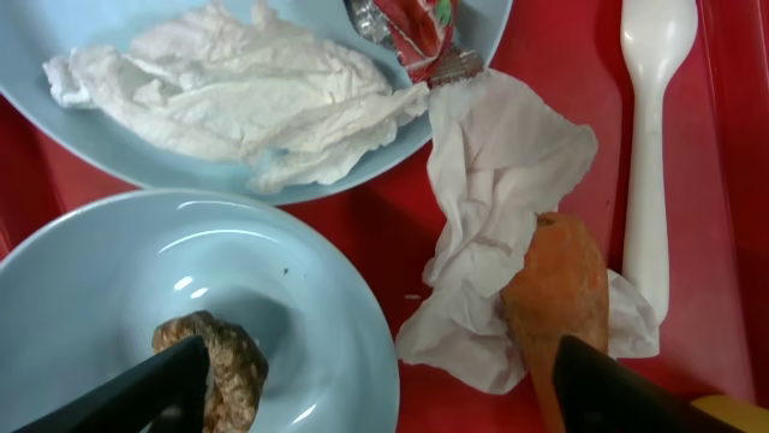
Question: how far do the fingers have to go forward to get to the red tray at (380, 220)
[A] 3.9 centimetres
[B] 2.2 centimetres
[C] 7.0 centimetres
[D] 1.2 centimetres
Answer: [C] 7.0 centimetres

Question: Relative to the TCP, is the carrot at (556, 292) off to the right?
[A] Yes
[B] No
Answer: [A] Yes

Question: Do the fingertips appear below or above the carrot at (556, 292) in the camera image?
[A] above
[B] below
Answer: [B] below

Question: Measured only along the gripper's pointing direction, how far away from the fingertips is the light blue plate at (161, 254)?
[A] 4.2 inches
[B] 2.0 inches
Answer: [B] 2.0 inches

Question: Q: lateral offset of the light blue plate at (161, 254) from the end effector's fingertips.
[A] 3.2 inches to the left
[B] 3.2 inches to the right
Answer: [A] 3.2 inches to the left

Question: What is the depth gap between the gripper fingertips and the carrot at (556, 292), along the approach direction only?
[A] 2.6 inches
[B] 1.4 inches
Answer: [B] 1.4 inches

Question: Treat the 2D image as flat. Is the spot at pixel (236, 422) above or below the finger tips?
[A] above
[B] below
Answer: [B] below

